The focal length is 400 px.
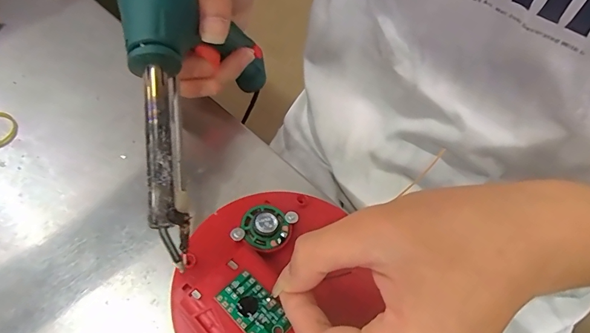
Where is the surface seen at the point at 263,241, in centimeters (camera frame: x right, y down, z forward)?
(-1.9, 4.4, 23.2)

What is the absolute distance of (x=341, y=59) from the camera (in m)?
0.374

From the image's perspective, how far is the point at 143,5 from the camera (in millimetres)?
206

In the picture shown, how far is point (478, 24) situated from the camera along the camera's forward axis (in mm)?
251

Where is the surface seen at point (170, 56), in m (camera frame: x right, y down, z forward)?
(-0.066, -0.058, 0.209)

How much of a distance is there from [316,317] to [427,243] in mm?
58

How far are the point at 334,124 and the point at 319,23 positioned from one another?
9.3 centimetres

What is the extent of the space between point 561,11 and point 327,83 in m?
0.202

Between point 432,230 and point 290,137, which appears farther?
point 290,137

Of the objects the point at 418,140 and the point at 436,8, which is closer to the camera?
the point at 436,8

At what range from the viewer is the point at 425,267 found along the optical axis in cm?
15.7

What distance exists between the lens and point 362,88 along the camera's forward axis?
14.42 inches

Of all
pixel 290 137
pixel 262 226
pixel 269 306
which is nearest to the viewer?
pixel 269 306

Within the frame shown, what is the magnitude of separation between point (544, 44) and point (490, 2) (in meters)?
0.038

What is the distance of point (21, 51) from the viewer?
0.987ft

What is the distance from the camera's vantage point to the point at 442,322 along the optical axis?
14.5 centimetres

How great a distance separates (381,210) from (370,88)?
0.206 metres

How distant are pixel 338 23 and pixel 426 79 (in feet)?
0.314

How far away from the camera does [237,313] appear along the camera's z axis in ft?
0.640

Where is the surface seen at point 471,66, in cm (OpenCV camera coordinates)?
(12.0, -6.8, 28.3)

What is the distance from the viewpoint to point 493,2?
0.234m

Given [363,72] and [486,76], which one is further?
[363,72]

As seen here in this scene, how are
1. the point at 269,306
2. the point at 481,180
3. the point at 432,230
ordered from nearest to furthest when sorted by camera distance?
1. the point at 432,230
2. the point at 269,306
3. the point at 481,180
